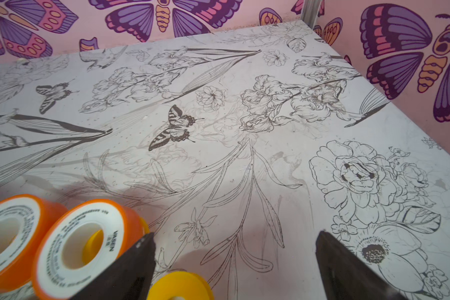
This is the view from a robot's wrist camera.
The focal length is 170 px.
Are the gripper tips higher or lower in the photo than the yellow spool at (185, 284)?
The gripper tips are higher in the photo.

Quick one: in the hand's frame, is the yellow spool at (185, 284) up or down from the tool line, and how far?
That's 2.7 inches down, gripper frame.

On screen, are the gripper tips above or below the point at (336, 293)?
In the camera image, the gripper tips are above the point at (336, 293).

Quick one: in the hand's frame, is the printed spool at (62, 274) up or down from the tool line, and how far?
That's 1.8 inches down, gripper frame.

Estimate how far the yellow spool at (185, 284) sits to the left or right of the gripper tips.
Probably 1.7 inches to the left.

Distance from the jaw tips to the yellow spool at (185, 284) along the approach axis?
About 0.6 inches.

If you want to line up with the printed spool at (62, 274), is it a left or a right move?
From what I can see, left.

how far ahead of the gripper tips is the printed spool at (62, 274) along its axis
Approx. 0.4 inches.

